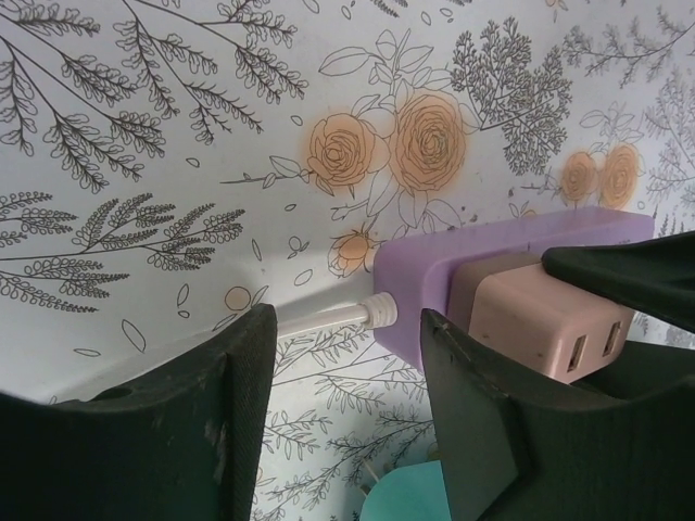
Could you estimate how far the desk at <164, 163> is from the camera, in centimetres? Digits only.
12.9
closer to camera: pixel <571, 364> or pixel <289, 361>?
pixel <571, 364>
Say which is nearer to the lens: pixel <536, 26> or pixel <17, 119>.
pixel <17, 119>
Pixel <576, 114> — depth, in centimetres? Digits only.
21.7
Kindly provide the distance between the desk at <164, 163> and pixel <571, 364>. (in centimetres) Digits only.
13.8
